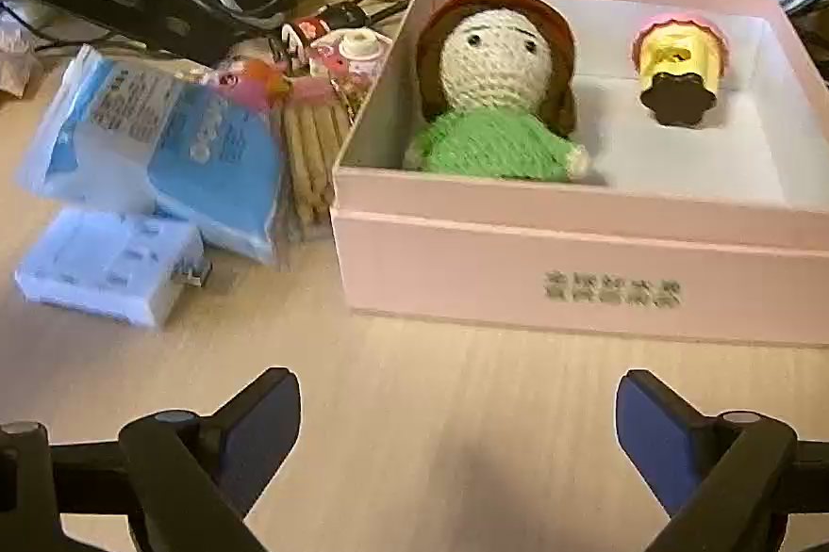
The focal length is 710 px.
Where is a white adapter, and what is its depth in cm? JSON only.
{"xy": [123, 265], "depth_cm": 27.5}
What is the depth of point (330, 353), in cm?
26.2
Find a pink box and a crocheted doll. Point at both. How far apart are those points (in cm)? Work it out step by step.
Pink box: pixel (736, 227), depth ≈ 22.8 cm
Crocheted doll: pixel (494, 53), depth ≈ 31.2 cm
Offset in the image plane ≈ 11.1 cm
Depth offset = 31.2 − 22.8 = 8.4 cm
Distance = √(offset in the image plane² + depth offset²) = √(11.1² + 8.4²) = 13.9 cm
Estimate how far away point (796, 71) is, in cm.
30.9
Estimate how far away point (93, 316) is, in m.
0.274
